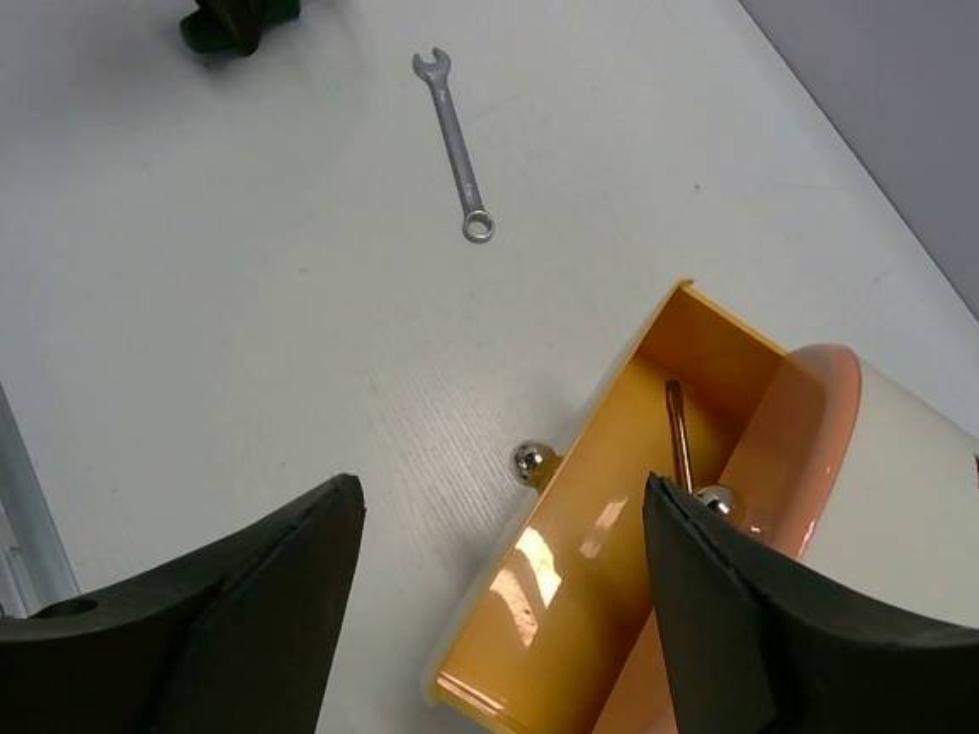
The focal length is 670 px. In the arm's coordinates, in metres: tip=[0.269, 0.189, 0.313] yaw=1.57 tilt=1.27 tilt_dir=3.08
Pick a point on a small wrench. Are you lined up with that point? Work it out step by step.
Small wrench: pixel (480, 225)
Spot straight below the gripper: (433, 611)
Gap right in the picture ~ 0.018 m
Gap up in the picture ~ 0.289 m
Picture right, in the arm's axes = (cos(yaw), sin(yaw)) = (cos(1.57), sin(1.57)) = (0.001, 1.000)
Picture up, in the arm's axes = (-sin(yaw), cos(yaw)) = (-1.000, 0.001)
Move = gap right * picture right + gap up * picture up = 0.018 * (0.001, 1.000) + 0.289 * (-1.000, 0.001) = (-0.289, 0.018) m
Target = tip + move = (0.269, 0.189) + (-0.289, 0.018) = (-0.020, 0.207) m
Distance to move = sqrt((-0.289)**2 + 0.018**2) = 0.290 m
Lined up (within 0.02 m)? 0.290 >= 0.02, so no
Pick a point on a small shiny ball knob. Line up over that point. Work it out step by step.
Small shiny ball knob: pixel (536, 459)
Spot straight below the gripper: (433, 611)
Gap right in the picture ~ 0.037 m
Gap up in the picture ~ 0.057 m
Picture right, in the arm's axes = (cos(yaw), sin(yaw)) = (cos(1.57), sin(1.57)) = (0.001, 1.000)
Picture up, in the arm's axes = (-sin(yaw), cos(yaw)) = (-1.000, 0.001)
Move = gap right * picture right + gap up * picture up = 0.037 * (0.001, 1.000) + 0.057 * (-1.000, 0.001) = (-0.057, 0.037) m
Target = tip + move = (0.269, 0.189) + (-0.057, 0.037) = (0.212, 0.226) m
Distance to move = sqrt((-0.057)**2 + 0.037**2) = 0.068 m
Lined up before moving (within 0.02 m)? 0.068 >= 0.02, so no
